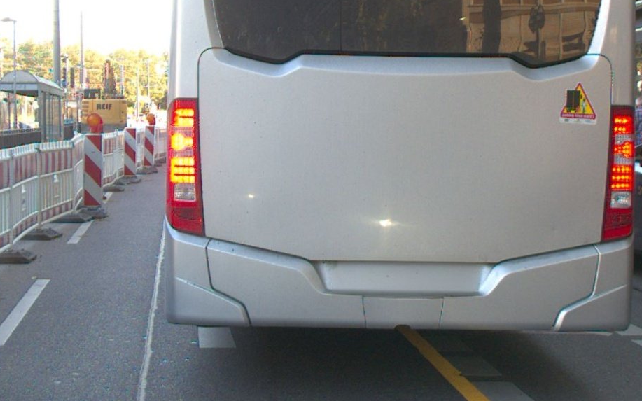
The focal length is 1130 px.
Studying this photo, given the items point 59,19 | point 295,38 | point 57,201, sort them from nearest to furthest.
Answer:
point 295,38 < point 57,201 < point 59,19

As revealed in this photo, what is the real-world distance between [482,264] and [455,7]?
1.29 meters

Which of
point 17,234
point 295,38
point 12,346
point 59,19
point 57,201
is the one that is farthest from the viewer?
point 59,19

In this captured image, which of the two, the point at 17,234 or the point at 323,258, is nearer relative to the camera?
the point at 323,258

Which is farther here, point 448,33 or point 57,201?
point 57,201

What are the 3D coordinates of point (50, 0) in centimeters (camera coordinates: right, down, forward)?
(-1401, -987, 5765)

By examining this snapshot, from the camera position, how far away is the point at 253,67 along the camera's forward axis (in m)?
5.81

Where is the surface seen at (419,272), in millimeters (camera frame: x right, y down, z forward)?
(502, 350, 5869)

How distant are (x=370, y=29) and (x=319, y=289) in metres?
1.31

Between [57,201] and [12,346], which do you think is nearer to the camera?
[12,346]

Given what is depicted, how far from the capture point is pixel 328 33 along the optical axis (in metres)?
5.82

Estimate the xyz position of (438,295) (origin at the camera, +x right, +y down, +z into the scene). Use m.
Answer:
(0.60, 0.46, 5.85)

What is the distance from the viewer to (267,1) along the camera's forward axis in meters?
5.75

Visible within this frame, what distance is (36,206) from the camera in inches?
529

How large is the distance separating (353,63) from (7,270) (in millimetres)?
6306

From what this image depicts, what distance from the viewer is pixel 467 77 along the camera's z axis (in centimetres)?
587

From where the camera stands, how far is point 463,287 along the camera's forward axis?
5.89 m

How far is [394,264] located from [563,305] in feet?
2.97

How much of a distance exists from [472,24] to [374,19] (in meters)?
0.51

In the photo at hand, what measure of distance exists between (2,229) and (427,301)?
635 centimetres

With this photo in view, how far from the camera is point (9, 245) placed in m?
11.4

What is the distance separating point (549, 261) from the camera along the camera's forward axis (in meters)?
5.96

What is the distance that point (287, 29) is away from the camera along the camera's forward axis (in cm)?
581
